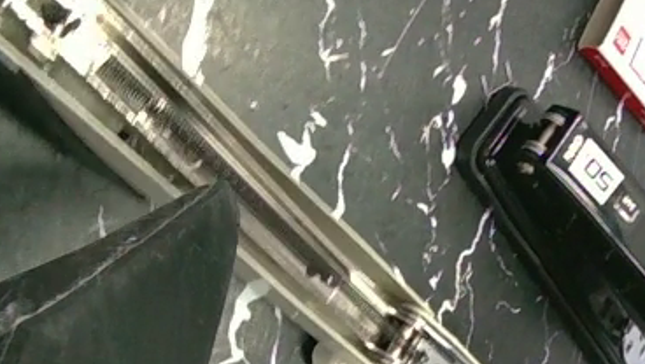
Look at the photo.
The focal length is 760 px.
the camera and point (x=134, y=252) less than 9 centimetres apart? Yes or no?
no
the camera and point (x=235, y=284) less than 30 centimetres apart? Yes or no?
yes
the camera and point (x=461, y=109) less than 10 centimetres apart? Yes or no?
no
